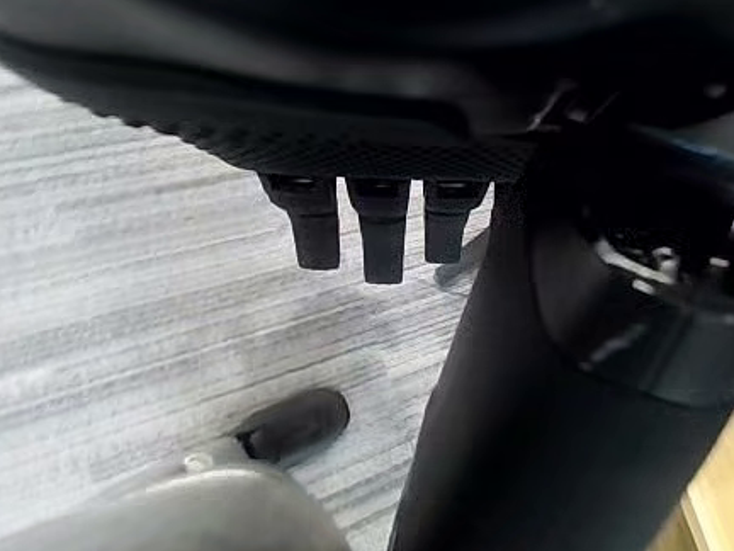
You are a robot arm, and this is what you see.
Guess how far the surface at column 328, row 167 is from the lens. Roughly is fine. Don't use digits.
eighty-five millimetres

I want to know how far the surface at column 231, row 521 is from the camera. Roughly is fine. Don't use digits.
one hundred twenty millimetres

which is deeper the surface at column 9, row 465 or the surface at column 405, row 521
the surface at column 9, row 465

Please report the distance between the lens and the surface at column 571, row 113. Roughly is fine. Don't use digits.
fifty-six millimetres

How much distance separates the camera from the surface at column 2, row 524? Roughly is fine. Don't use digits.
five hundred twenty-three millimetres

